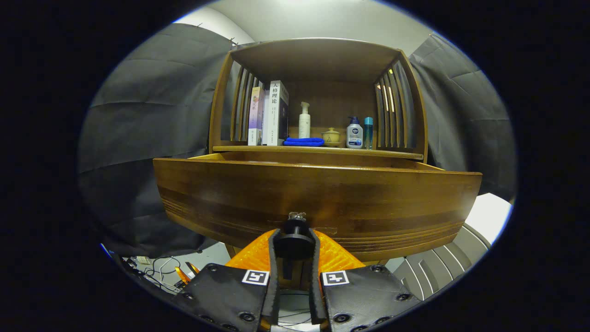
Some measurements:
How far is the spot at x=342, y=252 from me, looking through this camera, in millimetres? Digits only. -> 92
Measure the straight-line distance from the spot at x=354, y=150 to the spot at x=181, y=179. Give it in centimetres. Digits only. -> 32.5
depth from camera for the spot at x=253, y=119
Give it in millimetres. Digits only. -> 457
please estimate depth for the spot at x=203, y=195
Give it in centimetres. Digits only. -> 16.8
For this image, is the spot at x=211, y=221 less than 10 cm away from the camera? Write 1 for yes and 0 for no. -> 0
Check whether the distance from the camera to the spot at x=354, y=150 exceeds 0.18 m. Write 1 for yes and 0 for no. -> 1
